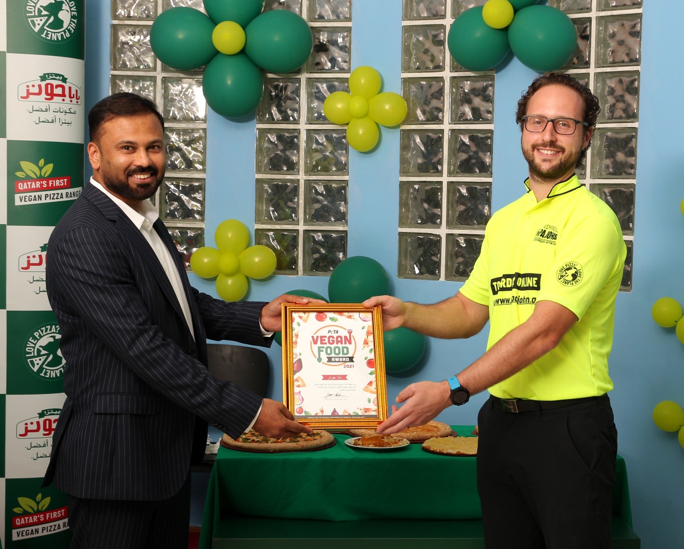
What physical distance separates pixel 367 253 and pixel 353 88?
91 centimetres

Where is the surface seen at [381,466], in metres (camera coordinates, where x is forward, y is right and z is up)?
(3.07, 0.16, -0.79)

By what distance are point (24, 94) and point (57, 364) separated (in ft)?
4.20

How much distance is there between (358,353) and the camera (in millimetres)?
2396

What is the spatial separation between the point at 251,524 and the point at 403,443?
724mm

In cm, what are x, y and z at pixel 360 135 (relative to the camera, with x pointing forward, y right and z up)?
(387, 10, 72)

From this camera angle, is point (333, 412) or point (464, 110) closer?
point (333, 412)

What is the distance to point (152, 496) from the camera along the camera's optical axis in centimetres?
207

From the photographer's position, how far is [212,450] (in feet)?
12.6

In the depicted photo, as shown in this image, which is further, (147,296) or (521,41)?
(521,41)

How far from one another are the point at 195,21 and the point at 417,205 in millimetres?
1508

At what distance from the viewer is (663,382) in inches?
148

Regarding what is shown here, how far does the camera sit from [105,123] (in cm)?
225

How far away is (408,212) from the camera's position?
411cm

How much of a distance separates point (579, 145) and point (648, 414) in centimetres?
208

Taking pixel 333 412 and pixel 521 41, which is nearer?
pixel 333 412

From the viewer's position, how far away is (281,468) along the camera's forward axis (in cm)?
305

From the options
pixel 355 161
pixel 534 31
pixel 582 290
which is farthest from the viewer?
pixel 355 161

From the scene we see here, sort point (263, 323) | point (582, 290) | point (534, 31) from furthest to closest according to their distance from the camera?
point (534, 31) → point (263, 323) → point (582, 290)

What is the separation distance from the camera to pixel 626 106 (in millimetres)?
3748

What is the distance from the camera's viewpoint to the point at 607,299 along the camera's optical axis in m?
2.15

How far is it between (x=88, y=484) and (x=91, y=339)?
15.7 inches

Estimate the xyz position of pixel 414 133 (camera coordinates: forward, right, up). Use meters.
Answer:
(4.06, 0.40, 0.78)
